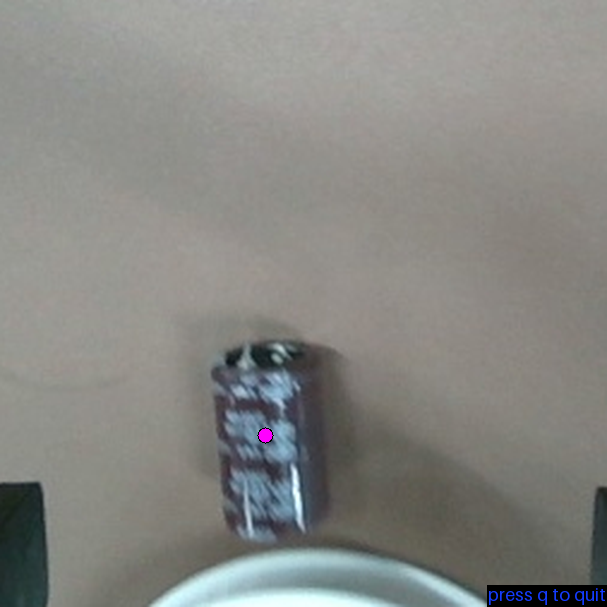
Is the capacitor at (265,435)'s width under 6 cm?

yes

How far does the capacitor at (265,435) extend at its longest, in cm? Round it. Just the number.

5

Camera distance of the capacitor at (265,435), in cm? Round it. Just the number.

24

